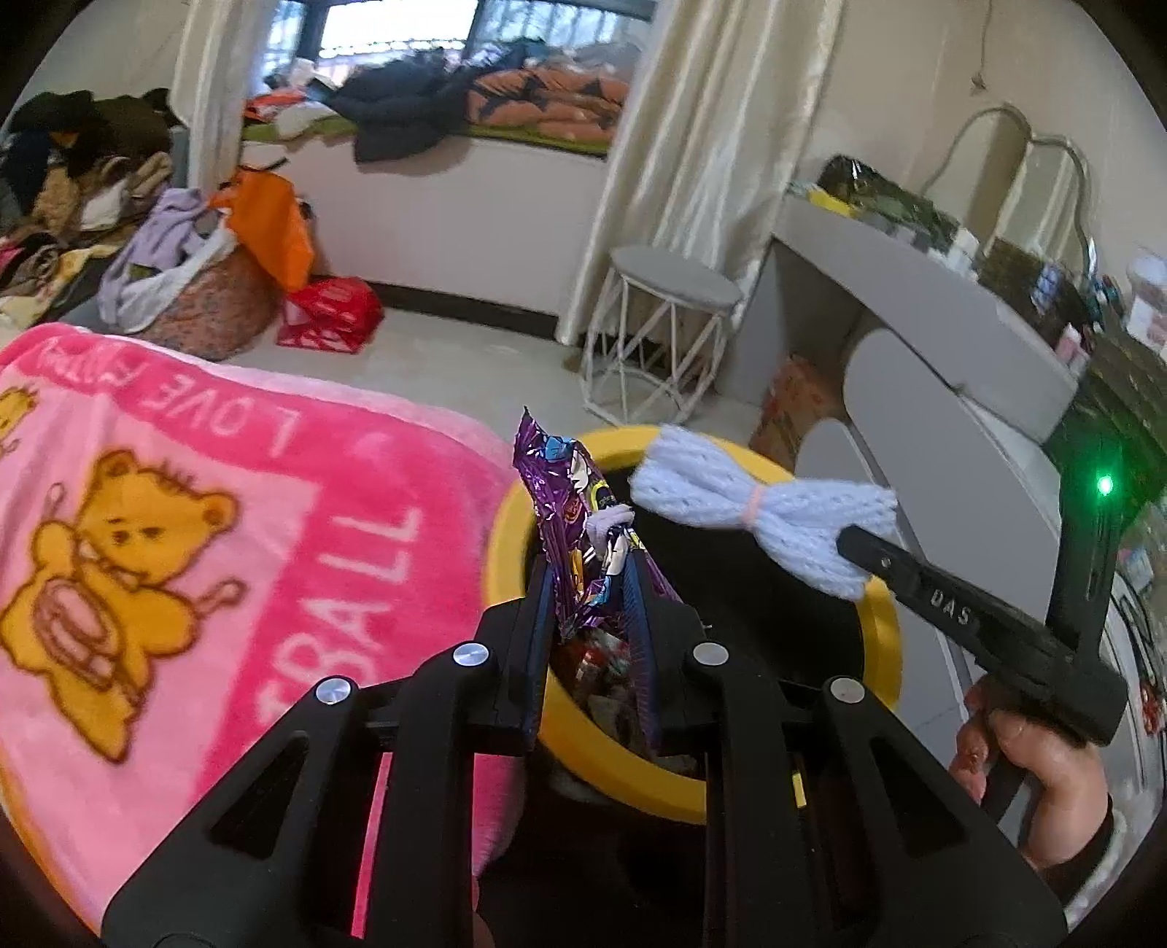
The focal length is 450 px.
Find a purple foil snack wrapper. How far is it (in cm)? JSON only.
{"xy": [585, 524], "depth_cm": 12.3}
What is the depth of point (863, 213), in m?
0.871
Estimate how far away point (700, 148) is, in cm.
96.8
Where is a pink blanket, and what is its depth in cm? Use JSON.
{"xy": [216, 538], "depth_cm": 19.5}
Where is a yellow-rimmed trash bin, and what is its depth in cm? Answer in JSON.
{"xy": [621, 775], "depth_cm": 14.5}
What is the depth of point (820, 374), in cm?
108.9
